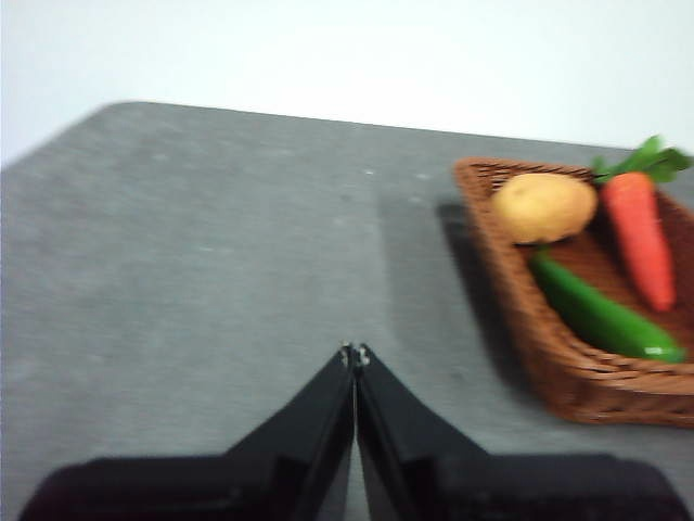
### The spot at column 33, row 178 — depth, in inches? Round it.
About 18 in

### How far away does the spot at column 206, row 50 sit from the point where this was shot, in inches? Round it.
About 26 in

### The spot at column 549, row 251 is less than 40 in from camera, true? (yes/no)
Yes

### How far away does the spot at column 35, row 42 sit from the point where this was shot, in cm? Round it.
About 65 cm

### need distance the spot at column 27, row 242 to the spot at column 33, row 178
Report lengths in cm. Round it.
About 12 cm

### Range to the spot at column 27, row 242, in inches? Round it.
About 15 in

